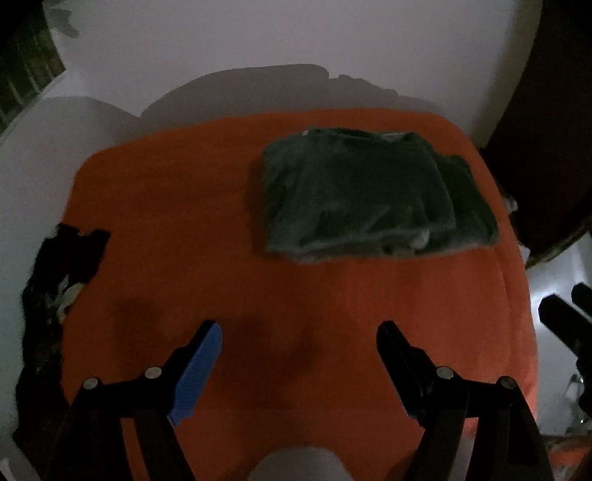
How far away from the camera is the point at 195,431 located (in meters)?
0.32

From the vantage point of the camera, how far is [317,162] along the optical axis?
44.6cm

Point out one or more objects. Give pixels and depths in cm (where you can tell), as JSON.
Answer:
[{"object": "dark green garment", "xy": [371, 199], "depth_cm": 42.0}, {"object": "white wall", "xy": [260, 49]}, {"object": "orange cloth", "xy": [181, 226], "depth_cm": 51.6}, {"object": "black crumpled garment", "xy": [51, 305]}]

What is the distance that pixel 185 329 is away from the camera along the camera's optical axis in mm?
415

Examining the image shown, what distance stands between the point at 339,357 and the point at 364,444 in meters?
0.19

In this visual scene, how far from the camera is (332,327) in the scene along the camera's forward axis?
41.5cm

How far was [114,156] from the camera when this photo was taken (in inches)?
25.82

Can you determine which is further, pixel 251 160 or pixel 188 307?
pixel 251 160

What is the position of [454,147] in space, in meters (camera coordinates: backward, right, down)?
(-0.634, 0.517, -0.316)

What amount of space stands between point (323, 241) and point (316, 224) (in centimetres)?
3.1

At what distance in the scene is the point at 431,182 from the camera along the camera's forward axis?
0.44 metres

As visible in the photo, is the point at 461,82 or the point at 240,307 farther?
the point at 461,82

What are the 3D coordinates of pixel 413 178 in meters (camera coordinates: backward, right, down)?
(-0.437, 0.234, -0.126)

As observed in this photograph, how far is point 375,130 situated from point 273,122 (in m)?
0.32

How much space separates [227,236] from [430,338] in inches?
18.44

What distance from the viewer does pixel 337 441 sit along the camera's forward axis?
31.9 cm

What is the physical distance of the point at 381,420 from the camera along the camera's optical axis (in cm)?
33.3
